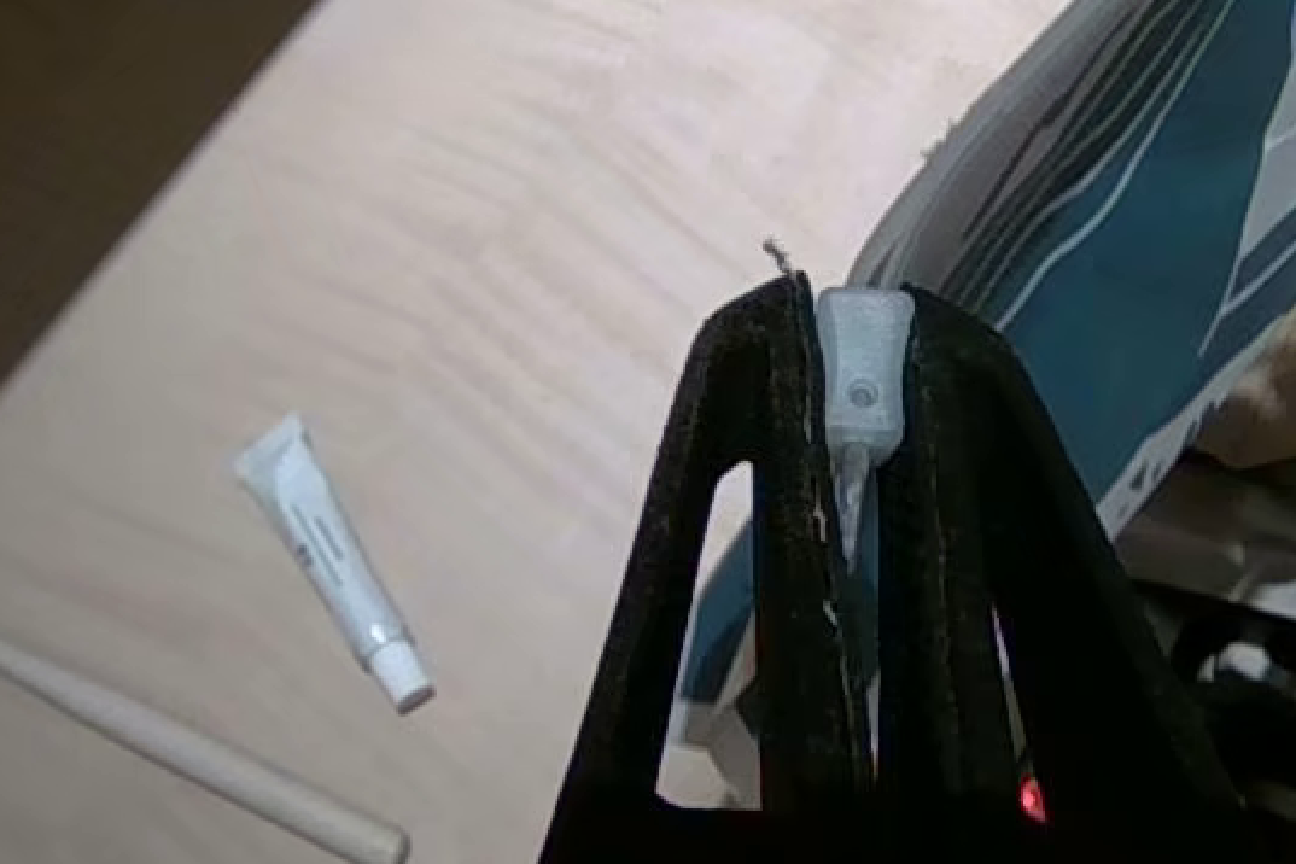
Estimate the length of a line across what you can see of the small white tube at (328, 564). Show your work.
Actual size ~ 7.4 cm
Endpoints: (263, 434), (403, 712)
Size in the image = sqrt((403 - 263)**2 + (712 - 434)**2) = 311 px
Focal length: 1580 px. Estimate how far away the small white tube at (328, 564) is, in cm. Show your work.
Depth = focal length * actual size / size in the image = 1580 * 7.4 / 311 = 37.6 cm
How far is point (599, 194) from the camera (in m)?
0.396
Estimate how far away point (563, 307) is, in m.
0.385
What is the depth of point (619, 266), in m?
0.388
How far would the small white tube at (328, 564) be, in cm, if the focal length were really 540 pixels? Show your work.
Depth = focal length * actual size / size in the image = 540 * 7.4 / 311 = 12.8 cm
